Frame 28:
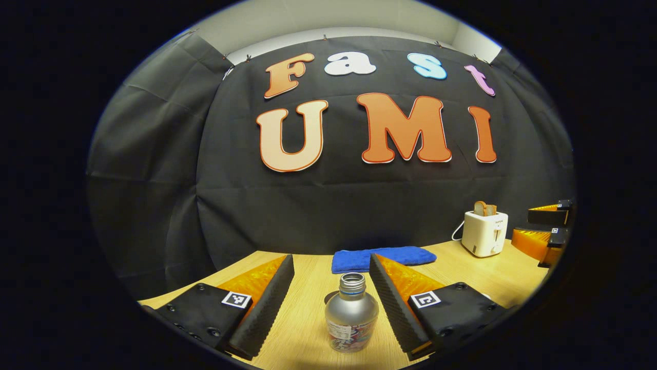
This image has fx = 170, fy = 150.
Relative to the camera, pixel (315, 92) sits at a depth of 58.2 cm.
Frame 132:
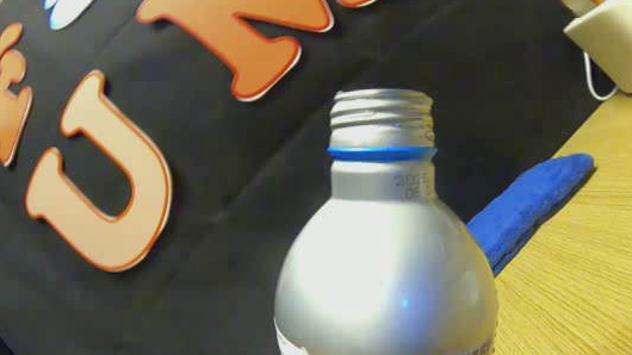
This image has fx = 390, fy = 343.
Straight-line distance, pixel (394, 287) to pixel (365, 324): 1.1 cm.
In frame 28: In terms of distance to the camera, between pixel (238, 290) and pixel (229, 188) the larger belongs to pixel (229, 188).
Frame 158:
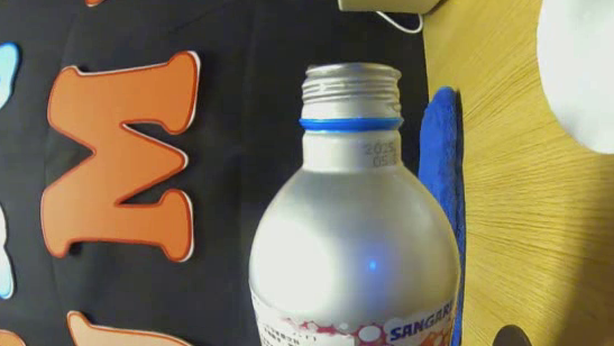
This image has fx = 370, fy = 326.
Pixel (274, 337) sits 9.0 cm from the camera.
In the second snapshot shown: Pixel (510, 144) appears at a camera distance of 52.4 cm.
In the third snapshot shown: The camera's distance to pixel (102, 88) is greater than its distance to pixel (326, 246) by 49.4 cm.
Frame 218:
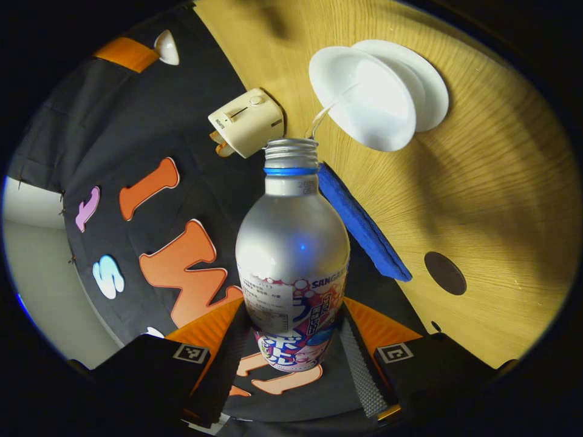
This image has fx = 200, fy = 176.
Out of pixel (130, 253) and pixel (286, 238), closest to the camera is pixel (286, 238).
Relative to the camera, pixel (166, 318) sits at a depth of 50.0 cm.
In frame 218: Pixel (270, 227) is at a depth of 8.7 cm.
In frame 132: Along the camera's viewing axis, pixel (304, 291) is 8.9 cm out.
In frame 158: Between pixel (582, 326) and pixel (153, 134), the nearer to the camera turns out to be pixel (582, 326).
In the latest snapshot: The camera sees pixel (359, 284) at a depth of 50.2 cm.
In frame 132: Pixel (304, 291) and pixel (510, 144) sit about 53.3 cm from each other.
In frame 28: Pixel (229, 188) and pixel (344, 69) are 78.8 cm apart.
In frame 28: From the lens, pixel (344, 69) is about 55.9 cm away.
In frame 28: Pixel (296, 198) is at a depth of 59.3 cm.
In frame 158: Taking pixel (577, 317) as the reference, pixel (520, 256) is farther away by 9.1 cm.
